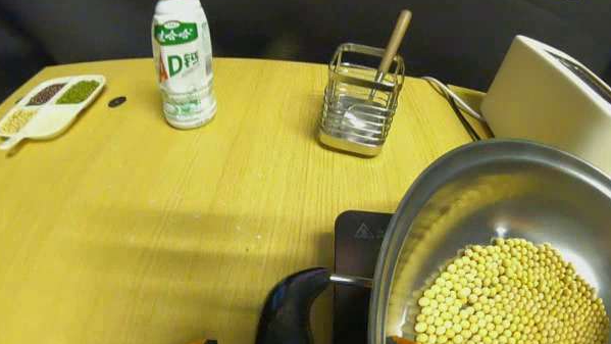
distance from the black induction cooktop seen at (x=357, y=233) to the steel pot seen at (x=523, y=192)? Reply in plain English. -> Measured point to point, the black induction cooktop seen at (x=357, y=233) and the steel pot seen at (x=523, y=192) are 13.6 centimeters apart.
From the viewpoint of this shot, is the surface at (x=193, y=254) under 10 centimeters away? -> no
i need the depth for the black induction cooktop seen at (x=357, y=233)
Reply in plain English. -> In this image, the depth of the black induction cooktop seen at (x=357, y=233) is roughly 21.7 centimeters.
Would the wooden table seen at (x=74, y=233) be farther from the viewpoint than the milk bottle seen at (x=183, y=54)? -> no
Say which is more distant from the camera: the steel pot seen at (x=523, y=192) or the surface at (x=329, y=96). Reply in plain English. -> Of the steel pot seen at (x=523, y=192) and the surface at (x=329, y=96), the one sitting further away is the surface at (x=329, y=96).
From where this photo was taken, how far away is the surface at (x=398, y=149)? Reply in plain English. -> From the lens, the surface at (x=398, y=149) is about 38.7 centimeters away.
